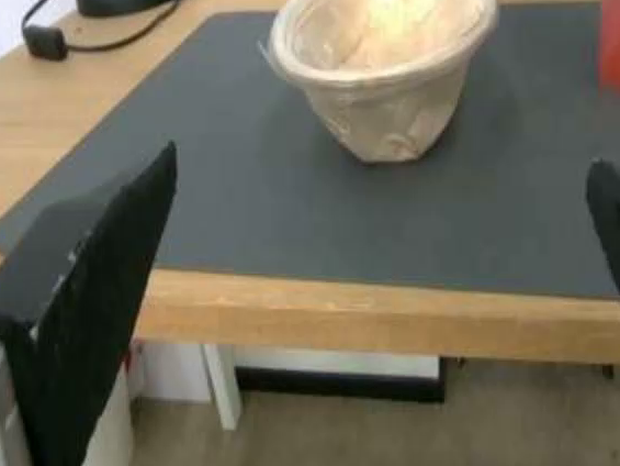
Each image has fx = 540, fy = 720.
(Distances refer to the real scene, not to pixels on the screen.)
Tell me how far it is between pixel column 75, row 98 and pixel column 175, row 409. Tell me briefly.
Straight line: 86.8 centimetres.
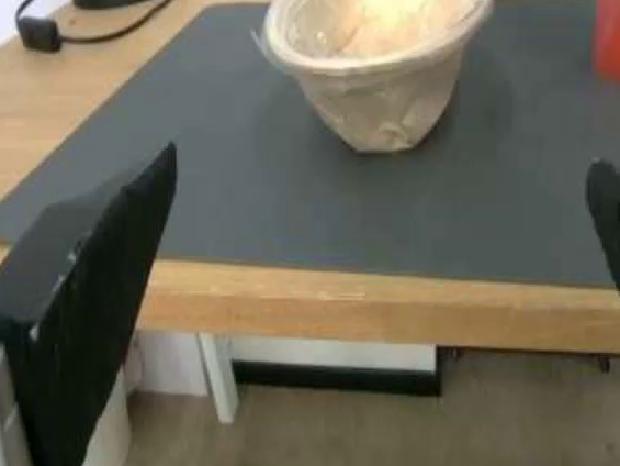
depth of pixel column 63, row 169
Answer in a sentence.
The depth is 38.7 centimetres.
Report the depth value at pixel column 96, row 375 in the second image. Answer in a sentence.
The camera is 9.6 centimetres from pixel column 96, row 375 in the second image.
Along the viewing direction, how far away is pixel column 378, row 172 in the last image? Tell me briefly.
Somewhere near 33.3 centimetres.
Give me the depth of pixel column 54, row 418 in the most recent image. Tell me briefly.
Roughly 8.4 centimetres from the viewpoint.
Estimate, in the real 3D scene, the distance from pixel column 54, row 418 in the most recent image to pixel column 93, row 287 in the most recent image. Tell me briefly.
1.7 centimetres
